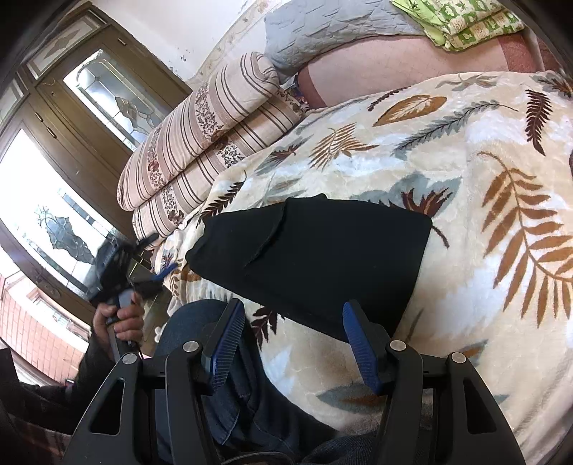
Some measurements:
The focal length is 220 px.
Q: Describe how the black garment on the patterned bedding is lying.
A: The black garment is spread out mostly flat on the bedding.
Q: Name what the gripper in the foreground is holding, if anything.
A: Nothing
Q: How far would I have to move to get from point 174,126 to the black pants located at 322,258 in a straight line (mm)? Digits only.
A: 711
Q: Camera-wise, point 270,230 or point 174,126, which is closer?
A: point 270,230
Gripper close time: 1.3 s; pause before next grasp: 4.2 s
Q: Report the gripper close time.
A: The gripper close time is 1.3 s.
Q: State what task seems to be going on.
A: Folding clothes on a bed
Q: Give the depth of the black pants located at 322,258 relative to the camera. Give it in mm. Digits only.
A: 217
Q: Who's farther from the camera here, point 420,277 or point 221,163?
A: point 221,163
